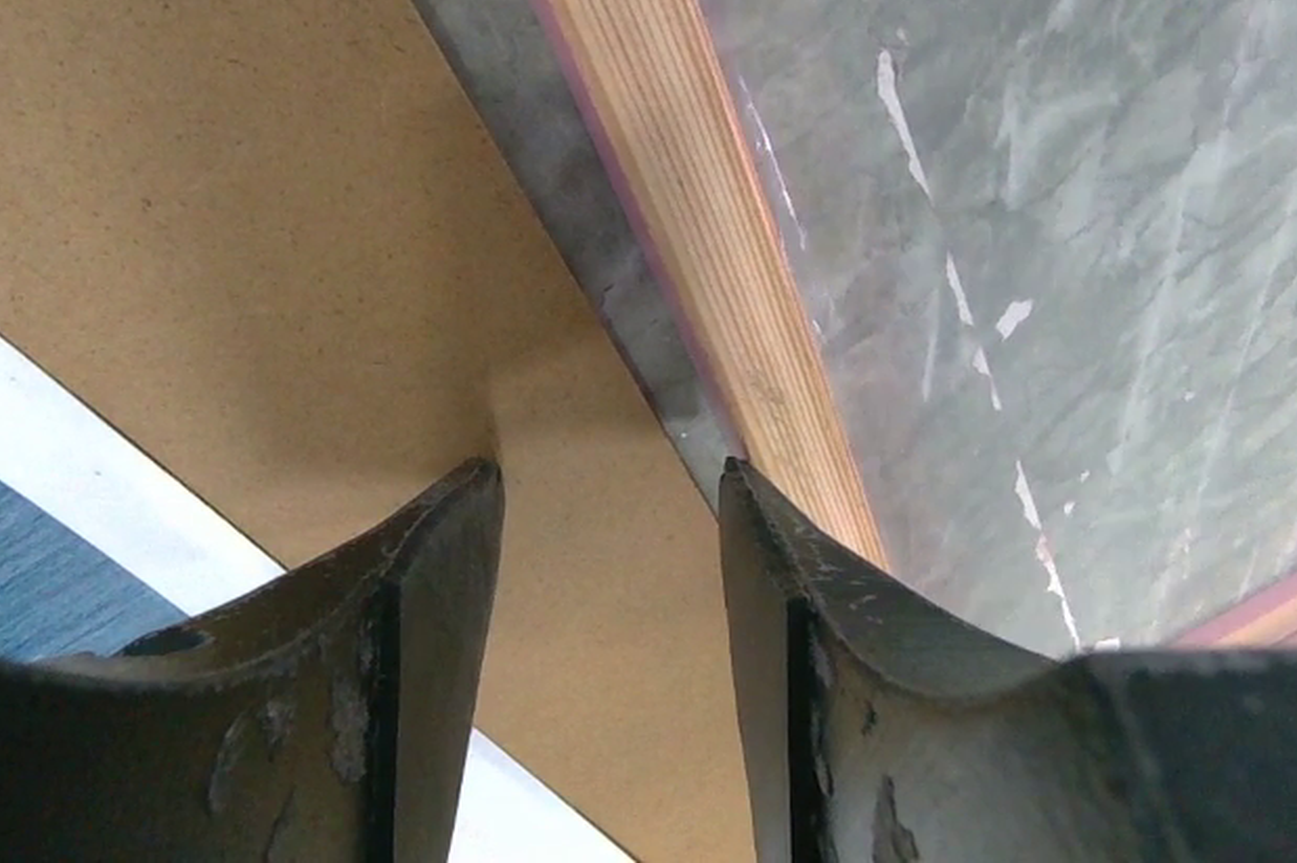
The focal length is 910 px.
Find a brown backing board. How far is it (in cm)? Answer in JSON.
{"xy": [105, 86], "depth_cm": 10.8}
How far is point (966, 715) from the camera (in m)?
0.04
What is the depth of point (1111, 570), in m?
0.23
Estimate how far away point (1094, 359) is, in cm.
18.6
